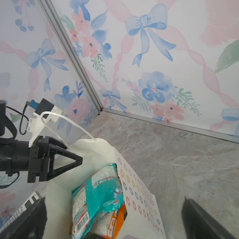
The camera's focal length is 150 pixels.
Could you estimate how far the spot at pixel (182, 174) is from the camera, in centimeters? 49 cm
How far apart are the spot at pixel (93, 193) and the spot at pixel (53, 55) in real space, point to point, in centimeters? 61 cm
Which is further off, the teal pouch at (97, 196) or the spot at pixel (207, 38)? the spot at pixel (207, 38)
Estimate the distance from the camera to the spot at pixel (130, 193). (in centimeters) 28 cm
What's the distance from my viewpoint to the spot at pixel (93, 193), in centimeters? 32 cm
